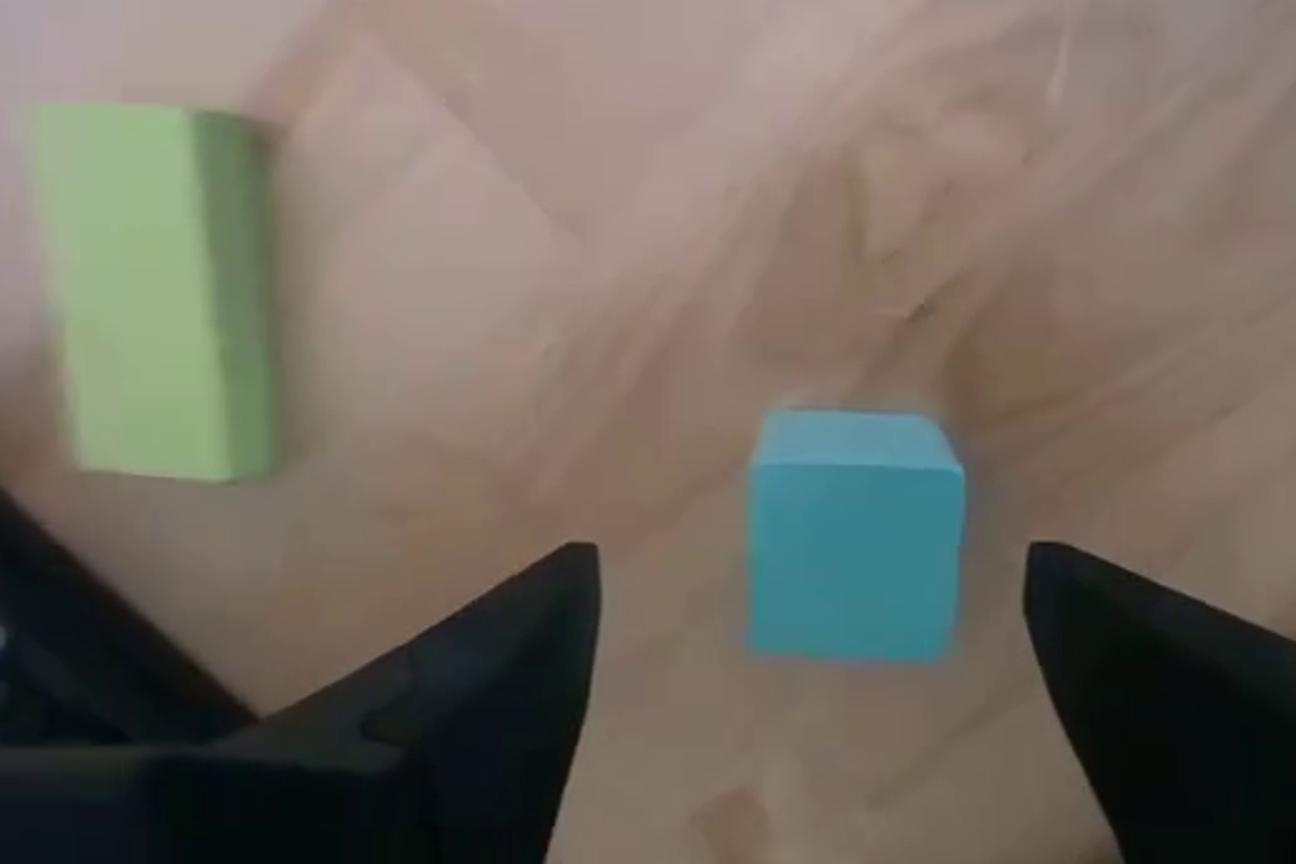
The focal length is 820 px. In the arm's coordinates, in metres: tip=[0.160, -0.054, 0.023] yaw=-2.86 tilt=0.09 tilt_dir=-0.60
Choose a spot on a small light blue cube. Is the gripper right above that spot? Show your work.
Small light blue cube: at (855, 533)
Where the gripper would land: (803, 567)
Gap right in the image ≈ 0.007 m
Gap up in the image ≈ 0.005 m
Image right, in the arm's axes = (cos(yaw), sin(yaw)) = (cos(-2.86), sin(-2.86)) = (-0.961, -0.278)
Image up, in the arm's axes = (-sin(yaw), cos(yaw)) = (0.278, -0.961)
Move = gap right · image right + gap up · image up = 0.007 · (-0.961, -0.278) + 0.005 · (0.278, -0.961) = (-0.005, -0.007) m
Goal = tip + move = (0.160, -0.054) + (-0.005, -0.007) = (0.155, -0.061) m
Length of the move = √((-0.005)² + (-0.007)²) = 0.009 m
Lined up (within 0.02 m)? 0.009 < 0.02, so yes
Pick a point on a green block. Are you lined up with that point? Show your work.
Green block: at (151, 290)
Where the gripper would land: (803, 567)
Gap right in the image ≈ -0.106 m
Gap up in the image ≈ 0.037 m
Image right, in the arm's axes = (cos(yaw), sin(yaw)) = (cos(-2.86), sin(-2.86)) = (-0.961, -0.278)
Image up, in the arm's axes = (-sin(yaw), cos(yaw)) = (0.278, -0.961)
Move = gap right · image right + gap up · image up = -0.106 · (-0.961, -0.278) + 0.037 · (0.278, -0.961) = (0.112, -0.006) m
Goal = tip + move = (0.160, -0.054) + (0.112, -0.006) = (0.272, -0.060) m
Length of the move = √(0.112² + (-0.006)²) = 0.112 m
Lined up (within 0.02 m)? 0.112 ≥ 0.02, so no
